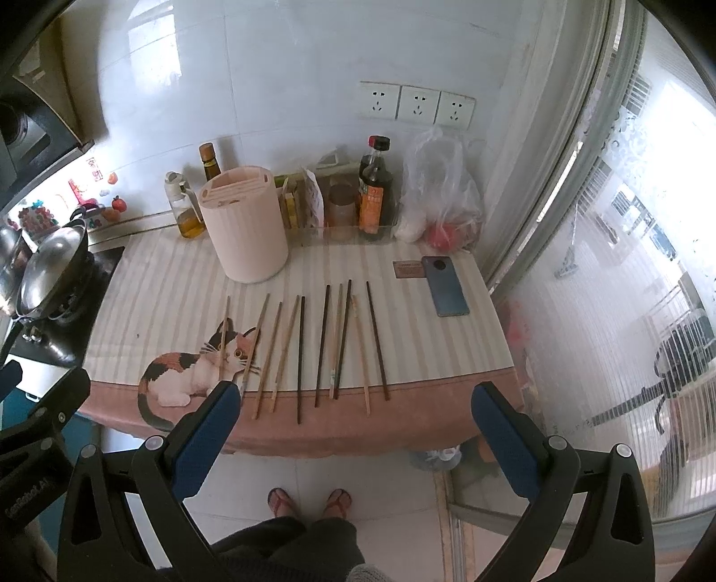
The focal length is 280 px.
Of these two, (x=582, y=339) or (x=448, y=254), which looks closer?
(x=582, y=339)

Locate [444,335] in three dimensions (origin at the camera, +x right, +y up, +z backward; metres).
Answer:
(0.169, -0.059, -0.521)

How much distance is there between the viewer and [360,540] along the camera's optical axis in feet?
2.83

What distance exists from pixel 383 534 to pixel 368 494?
0.21m

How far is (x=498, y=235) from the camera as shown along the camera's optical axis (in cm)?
62.6

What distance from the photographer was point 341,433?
415 mm

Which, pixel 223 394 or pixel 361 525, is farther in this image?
pixel 361 525

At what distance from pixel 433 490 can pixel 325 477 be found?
484mm

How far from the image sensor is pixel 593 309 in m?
0.39

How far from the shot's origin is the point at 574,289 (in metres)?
0.44

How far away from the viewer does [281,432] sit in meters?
0.41

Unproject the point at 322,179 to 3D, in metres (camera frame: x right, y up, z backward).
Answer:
(-0.083, 0.297, -0.602)

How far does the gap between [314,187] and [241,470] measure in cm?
115.4

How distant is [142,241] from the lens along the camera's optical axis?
618 mm

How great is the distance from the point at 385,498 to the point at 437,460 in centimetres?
32.4

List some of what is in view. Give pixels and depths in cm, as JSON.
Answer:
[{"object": "plastic bag", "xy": [441, 197], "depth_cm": 52.8}, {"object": "phone", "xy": [445, 287], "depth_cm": 58.0}]

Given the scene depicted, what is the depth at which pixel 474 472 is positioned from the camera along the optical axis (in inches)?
31.70

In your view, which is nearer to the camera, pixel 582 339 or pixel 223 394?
pixel 223 394
